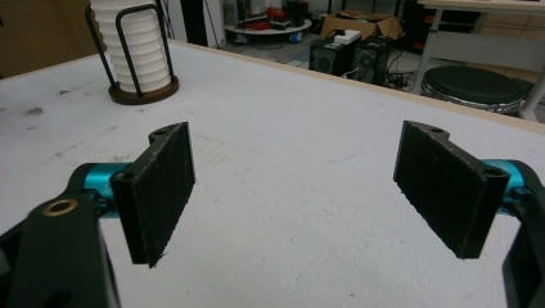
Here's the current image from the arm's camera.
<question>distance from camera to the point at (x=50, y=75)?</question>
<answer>The depth is 522mm.</answer>
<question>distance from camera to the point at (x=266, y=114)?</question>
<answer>The depth is 385mm.</answer>
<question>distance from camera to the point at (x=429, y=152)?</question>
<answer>The depth is 93mm.</answer>
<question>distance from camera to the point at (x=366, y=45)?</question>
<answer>The depth is 1674mm.</answer>
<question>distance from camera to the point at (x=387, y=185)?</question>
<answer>The depth is 270mm.</answer>
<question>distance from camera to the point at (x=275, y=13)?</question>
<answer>The depth is 3061mm.</answer>
